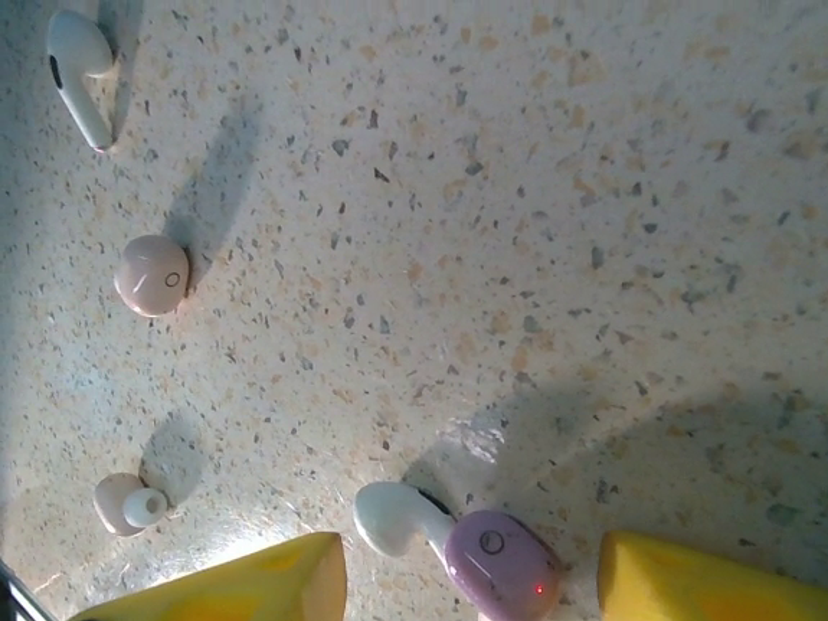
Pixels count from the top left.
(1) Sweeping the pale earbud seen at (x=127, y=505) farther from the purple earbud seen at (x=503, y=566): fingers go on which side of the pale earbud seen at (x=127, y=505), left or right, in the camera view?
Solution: right
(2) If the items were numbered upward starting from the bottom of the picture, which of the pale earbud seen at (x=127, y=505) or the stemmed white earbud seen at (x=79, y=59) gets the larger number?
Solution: the stemmed white earbud
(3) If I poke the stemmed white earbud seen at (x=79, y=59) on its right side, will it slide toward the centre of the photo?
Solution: no
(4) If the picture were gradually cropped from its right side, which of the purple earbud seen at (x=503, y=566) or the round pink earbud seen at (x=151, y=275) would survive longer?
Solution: the round pink earbud
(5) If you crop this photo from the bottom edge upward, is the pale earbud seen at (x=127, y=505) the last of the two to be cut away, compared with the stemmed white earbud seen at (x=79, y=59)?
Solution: no
